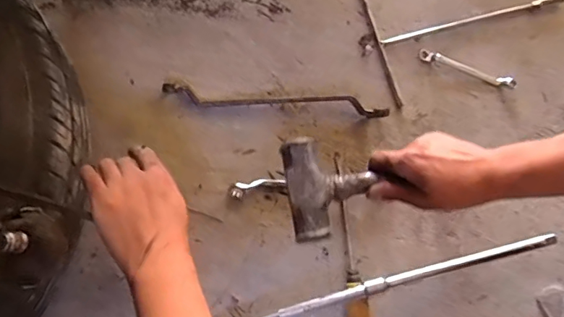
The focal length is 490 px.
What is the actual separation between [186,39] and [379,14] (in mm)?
279

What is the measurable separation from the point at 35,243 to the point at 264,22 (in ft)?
1.58

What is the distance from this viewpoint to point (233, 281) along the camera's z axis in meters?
0.62

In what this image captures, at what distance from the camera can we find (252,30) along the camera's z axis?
0.71 metres

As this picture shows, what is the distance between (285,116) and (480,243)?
12.00 inches

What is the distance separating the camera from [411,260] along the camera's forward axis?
0.65 meters

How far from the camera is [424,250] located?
0.65 metres

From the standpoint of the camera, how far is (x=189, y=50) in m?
0.69

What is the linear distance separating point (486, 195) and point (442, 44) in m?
0.30

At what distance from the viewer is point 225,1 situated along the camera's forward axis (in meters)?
0.71

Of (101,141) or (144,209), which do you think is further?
(101,141)

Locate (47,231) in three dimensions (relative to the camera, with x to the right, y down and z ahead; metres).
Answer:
(-0.163, 0.050, 0.334)

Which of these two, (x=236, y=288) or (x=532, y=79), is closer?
(x=236, y=288)

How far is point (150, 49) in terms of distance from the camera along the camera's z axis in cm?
68.5

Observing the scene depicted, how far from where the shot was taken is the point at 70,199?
49.9 cm

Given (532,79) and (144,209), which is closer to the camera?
(144,209)

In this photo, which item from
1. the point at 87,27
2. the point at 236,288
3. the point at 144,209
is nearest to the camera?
the point at 144,209

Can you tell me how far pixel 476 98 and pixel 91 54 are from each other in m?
0.54

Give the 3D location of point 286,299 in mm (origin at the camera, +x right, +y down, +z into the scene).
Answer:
(5, 176, 617)

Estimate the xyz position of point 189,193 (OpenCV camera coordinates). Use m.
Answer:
(-0.122, 0.046, 0.639)

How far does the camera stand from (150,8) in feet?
2.29

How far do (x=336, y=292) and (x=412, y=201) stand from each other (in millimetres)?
157

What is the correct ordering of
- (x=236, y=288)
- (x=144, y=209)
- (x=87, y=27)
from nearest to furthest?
(x=144, y=209)
(x=236, y=288)
(x=87, y=27)
